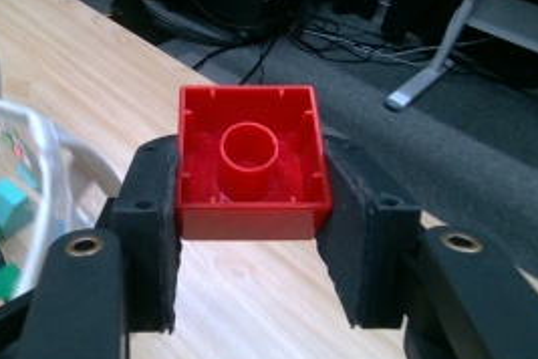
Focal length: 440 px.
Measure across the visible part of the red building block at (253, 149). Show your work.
True size ~ 3.4 cm
Endpoints: (253, 87), (253, 238)
Apparent size = 238 - 87 = 151 px
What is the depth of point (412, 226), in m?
0.07
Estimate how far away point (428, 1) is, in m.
1.91
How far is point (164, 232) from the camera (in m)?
0.07
